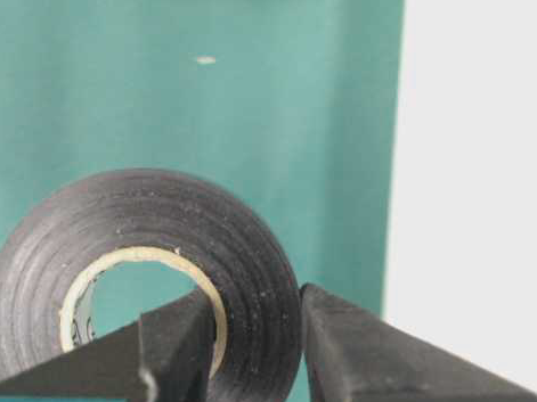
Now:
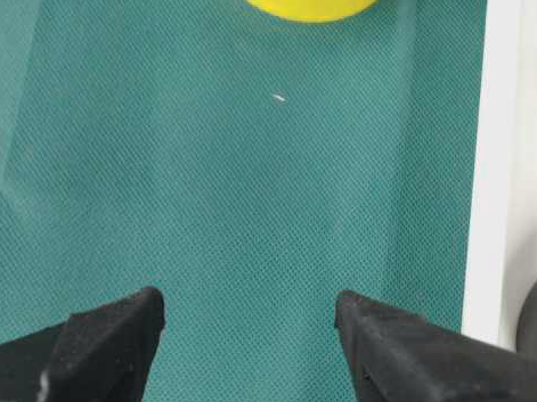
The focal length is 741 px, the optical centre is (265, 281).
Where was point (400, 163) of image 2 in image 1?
[336, 121]
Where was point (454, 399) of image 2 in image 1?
on the gripper
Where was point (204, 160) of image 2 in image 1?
[130, 133]
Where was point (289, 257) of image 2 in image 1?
hidden
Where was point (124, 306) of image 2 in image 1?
on the gripper
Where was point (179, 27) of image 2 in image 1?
out of view
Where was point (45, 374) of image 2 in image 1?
on the gripper
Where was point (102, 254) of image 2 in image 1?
hidden
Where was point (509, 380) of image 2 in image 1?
on the gripper
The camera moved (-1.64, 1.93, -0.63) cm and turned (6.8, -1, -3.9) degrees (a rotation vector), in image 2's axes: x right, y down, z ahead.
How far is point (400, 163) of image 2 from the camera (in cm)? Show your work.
Same point in image 1: (336, 121)
Lens distortion: small
With the camera's turn undone = (336, 121) rotated by (-6.8, 1, 3.9) degrees = (355, 216)
Parallax in y = 216 − 163 = 53 px
Pixels from centre = 216 − 281 = -65 px
Depth = (focal length × move down − pixels from centre × move ahead) / parallax = (741 × 1.93 − (-65) × (-0.63)) / 53 = (1430.13 − 40.95) / 53 = 1389.18 / 53 = 26.2 cm
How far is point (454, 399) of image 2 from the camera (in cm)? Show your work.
Same point in image 1: it moves with the camera, so can't triangulate
Depth by eye ≈ 9.1 cm
